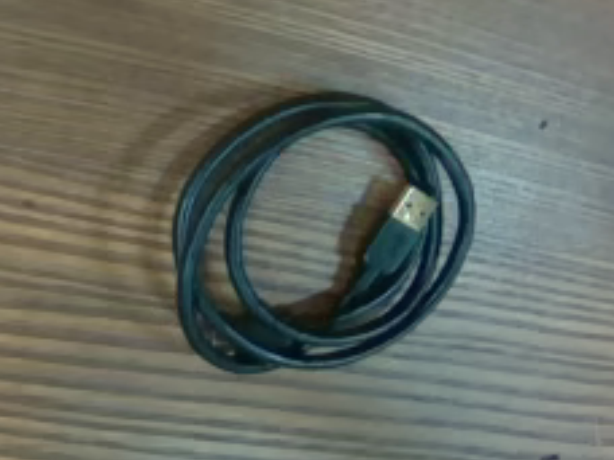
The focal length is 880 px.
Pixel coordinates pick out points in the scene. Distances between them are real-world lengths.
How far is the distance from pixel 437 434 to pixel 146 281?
13.8 centimetres

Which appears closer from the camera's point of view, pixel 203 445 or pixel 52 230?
pixel 52 230

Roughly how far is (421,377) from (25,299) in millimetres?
156

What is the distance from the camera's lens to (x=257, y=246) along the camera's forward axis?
302 mm

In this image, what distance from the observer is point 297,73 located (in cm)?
29.4

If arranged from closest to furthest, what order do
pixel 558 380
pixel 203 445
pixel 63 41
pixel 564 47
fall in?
pixel 63 41, pixel 203 445, pixel 564 47, pixel 558 380

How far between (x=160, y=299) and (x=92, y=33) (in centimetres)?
9.0

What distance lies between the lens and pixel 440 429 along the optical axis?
1.173 feet

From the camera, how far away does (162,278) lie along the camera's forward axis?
0.945ft

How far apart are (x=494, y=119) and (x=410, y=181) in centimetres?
4.0

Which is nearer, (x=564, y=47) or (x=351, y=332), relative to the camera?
(x=351, y=332)

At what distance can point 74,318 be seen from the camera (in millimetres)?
277

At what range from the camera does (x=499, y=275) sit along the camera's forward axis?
0.352 metres

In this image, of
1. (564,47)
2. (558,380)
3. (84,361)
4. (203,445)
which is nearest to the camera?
(84,361)

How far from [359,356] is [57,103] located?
0.138 m

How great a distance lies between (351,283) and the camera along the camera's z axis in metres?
0.321

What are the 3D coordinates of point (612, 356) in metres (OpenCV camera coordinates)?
(0.120, 0.051, 0.389)

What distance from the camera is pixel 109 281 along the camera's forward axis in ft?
0.916

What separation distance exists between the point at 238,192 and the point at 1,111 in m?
0.081

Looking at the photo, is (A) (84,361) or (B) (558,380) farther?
(B) (558,380)

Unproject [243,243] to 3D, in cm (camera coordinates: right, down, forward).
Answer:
(-2.2, 0.4, 29.0)

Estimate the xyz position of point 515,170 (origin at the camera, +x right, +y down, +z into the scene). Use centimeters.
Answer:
(7.4, -2.2, 34.4)

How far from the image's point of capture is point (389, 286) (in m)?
0.318
